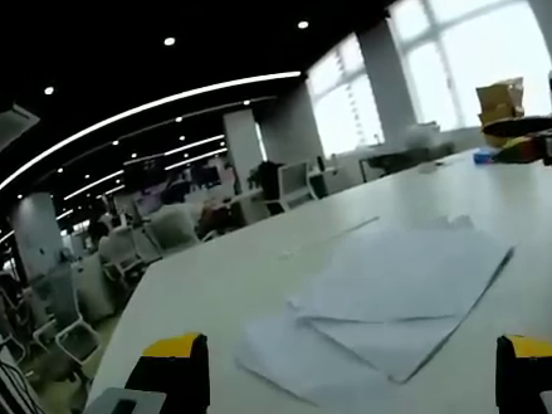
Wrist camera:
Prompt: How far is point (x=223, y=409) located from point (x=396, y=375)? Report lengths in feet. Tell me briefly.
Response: Looks like 0.6 feet.

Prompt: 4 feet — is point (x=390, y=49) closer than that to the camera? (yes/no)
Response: No.

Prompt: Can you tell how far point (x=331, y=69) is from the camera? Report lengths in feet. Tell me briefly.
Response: It's about 13.0 feet away.

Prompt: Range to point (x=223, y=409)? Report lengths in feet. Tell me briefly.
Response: 0.7 feet, roughly.

